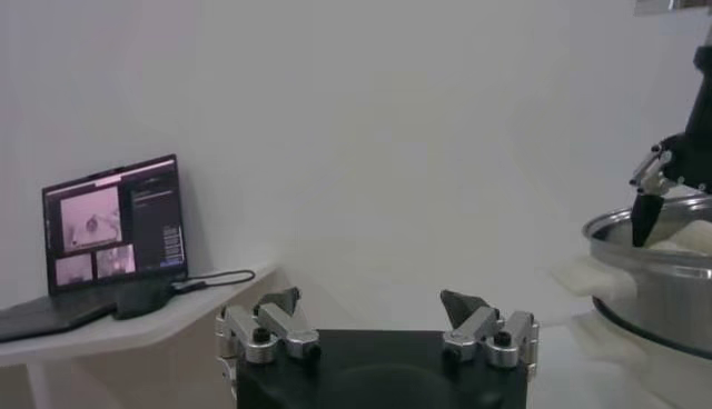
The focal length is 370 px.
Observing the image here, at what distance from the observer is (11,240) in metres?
0.926

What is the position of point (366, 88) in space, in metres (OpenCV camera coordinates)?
(0.017, -0.227, 0.706)

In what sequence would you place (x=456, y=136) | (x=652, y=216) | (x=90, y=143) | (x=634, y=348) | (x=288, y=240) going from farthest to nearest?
(x=90, y=143) > (x=288, y=240) > (x=456, y=136) > (x=652, y=216) > (x=634, y=348)

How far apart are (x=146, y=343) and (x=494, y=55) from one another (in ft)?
2.271

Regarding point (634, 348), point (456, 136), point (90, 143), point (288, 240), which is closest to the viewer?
point (634, 348)

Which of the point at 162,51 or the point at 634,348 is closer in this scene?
the point at 634,348

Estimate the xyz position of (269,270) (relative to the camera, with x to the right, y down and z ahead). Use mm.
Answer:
(-171, 125, 712)

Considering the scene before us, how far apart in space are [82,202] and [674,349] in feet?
3.417

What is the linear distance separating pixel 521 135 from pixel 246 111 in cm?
54.1

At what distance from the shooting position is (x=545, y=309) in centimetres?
64.9

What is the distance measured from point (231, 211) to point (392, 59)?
44.9cm

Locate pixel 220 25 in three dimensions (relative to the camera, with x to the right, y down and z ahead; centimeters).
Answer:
(-29.1, -38.5, 77.3)

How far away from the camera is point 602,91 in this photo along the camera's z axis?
2.009 ft

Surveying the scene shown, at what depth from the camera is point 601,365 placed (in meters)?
0.503

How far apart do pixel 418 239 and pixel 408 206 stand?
66 mm

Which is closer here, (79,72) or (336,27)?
(336,27)

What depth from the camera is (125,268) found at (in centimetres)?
79.2

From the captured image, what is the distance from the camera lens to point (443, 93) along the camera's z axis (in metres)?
0.674

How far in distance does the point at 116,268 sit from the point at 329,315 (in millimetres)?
487

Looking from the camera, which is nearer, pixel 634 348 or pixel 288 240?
pixel 634 348

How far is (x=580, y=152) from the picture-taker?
62.5 cm

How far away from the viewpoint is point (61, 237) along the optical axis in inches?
33.32

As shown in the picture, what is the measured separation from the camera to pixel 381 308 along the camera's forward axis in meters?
0.713
